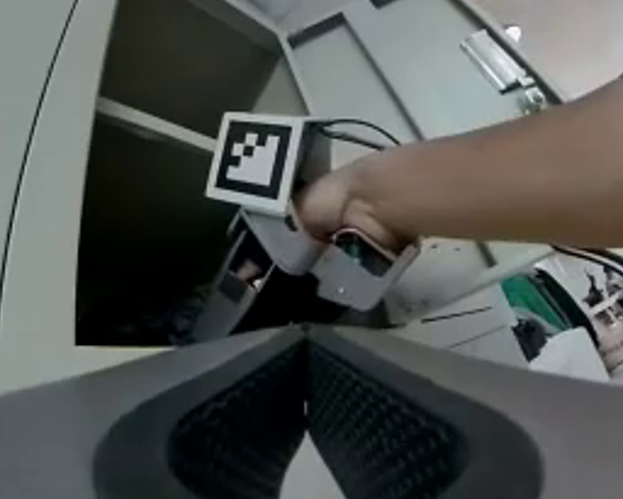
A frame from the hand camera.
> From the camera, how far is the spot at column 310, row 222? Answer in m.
0.261 metres
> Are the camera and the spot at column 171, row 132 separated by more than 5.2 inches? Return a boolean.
True
